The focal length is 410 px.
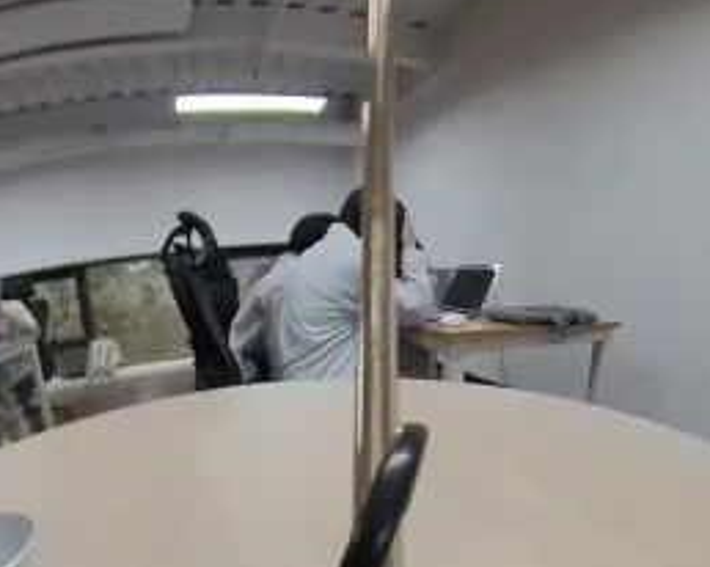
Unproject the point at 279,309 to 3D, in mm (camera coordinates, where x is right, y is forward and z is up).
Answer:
(-244, 1356, -79)

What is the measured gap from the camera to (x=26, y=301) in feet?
10.766

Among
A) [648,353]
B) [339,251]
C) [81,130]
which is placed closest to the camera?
[339,251]

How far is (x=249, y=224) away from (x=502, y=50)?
300.9 cm

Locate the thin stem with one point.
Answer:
(375, 202)

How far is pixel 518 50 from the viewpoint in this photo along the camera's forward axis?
2692mm

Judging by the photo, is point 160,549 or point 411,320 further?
point 411,320

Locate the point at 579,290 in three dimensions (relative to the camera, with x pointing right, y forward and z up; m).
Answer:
(1.311, 2.315, 0.016)

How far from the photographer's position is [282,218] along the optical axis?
4.834 metres

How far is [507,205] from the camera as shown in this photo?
2.893 m

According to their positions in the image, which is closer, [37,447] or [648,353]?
[37,447]

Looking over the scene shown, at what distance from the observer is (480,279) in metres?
1.634

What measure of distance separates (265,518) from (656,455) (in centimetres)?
40.6

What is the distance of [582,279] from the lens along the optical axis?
228.9 centimetres

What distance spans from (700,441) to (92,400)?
4.623 m

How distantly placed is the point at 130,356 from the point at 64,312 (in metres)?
0.886

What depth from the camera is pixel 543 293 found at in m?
2.593

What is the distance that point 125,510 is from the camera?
31.4 cm
